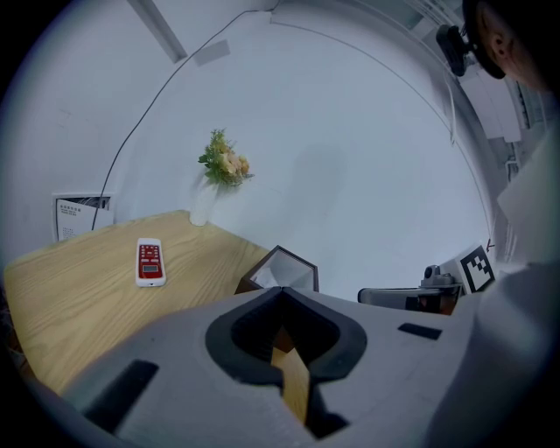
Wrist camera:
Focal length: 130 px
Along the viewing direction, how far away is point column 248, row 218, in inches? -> 20.3 in
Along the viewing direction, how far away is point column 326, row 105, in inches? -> 17.8 in
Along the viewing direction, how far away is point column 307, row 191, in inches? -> 19.9 in
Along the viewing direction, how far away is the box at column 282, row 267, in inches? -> 14.0 in
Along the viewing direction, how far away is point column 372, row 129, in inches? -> 18.5 in
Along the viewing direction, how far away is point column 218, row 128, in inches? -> 17.8 in
